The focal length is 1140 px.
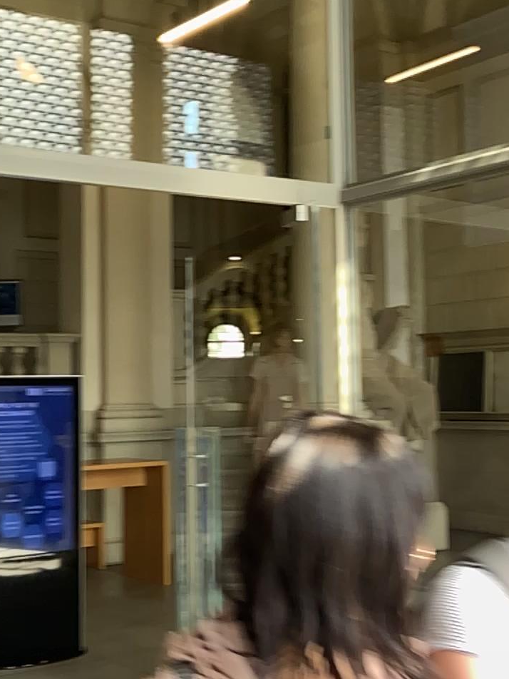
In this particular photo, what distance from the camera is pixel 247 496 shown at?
4.49ft

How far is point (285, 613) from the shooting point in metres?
1.32

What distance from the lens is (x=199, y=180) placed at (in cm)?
359

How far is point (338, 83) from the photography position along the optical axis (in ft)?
12.4

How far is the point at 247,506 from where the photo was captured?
1367 millimetres

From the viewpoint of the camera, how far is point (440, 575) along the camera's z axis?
66.0 inches

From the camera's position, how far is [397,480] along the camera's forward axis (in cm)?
134

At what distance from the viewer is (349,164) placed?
3778 millimetres

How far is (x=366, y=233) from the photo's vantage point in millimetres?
3780
